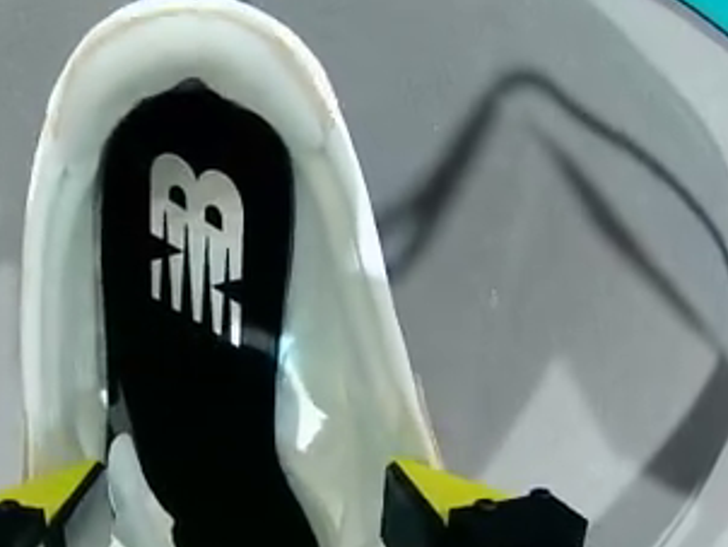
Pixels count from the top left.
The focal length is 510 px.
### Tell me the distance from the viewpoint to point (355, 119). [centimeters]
Around 19.7 centimeters.

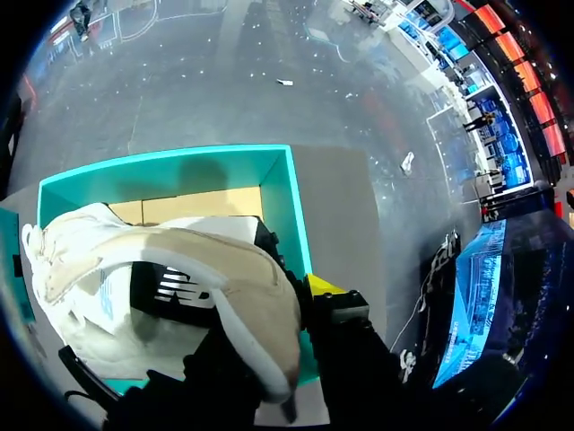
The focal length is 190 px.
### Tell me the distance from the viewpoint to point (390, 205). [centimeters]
Around 152.1 centimeters.

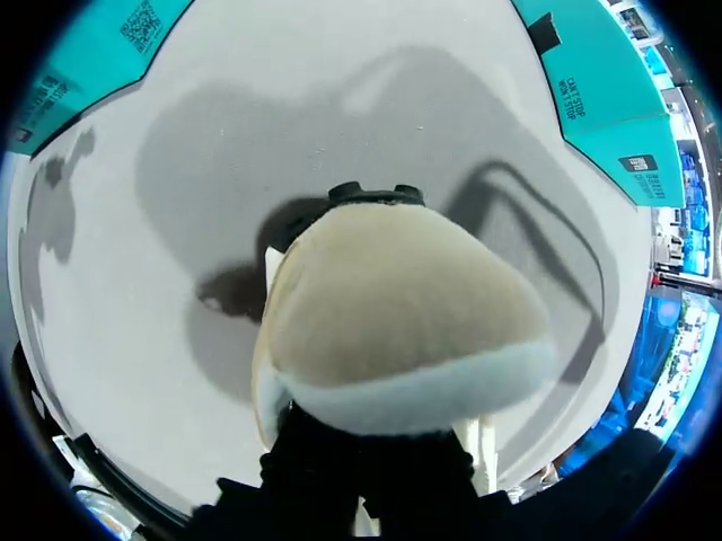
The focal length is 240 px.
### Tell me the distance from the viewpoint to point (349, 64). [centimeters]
Around 12.0 centimeters.

